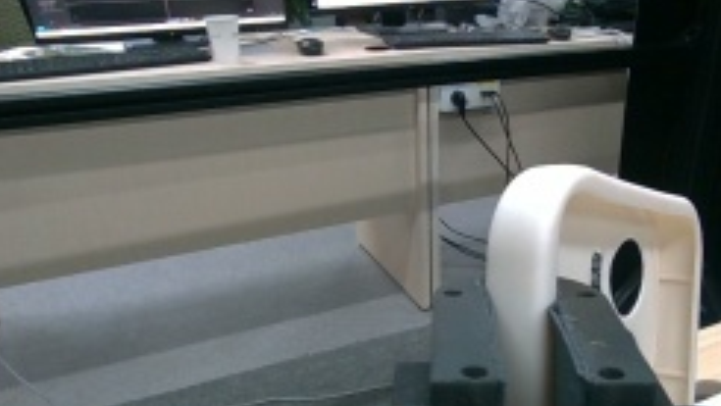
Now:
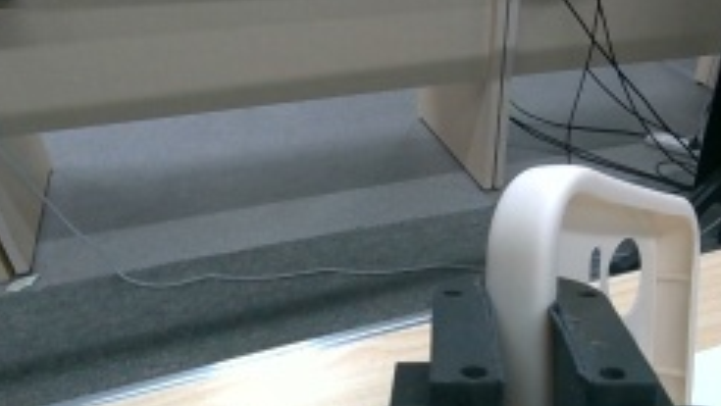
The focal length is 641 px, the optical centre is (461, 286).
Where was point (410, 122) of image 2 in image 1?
[350, 249]
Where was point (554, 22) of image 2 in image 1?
[471, 156]
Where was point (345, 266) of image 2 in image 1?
[293, 393]
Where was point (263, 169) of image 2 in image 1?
[210, 304]
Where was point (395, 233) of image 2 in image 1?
[340, 357]
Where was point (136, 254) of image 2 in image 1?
[85, 398]
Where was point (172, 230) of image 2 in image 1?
[120, 372]
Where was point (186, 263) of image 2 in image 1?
[135, 403]
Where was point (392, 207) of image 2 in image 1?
[337, 332]
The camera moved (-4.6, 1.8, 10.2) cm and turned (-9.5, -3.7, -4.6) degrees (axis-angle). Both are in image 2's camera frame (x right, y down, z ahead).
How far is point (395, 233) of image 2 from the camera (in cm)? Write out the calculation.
In image 1: (340, 357)
Lens distortion: small
Corrected for the turn = (340, 357) rotated by (9.5, 3.7, 4.6) degrees = (382, 242)
Disparity in x = 382 - 395 = -13 px
Pixels from centre = 382 - 461 = -79 px
Depth = (focal length * move right - pixels from centre * move ahead) / disparity = (641 * (-4.6) - (-79) * 10.2) / (-13) = (-2948.6 - (-805.8)) / (-13) = -2142.8 / (-13) = 164.8 cm
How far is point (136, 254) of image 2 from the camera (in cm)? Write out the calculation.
In image 1: (85, 398)
Lens distortion: small
Corrected for the turn = (85, 398) rotated by (9.5, 3.7, 4.6) degrees = (139, 261)
Disparity in y = 261 - 254 = 7 px, too small to triangulate
Estimated depth ≈ 154.8 cm
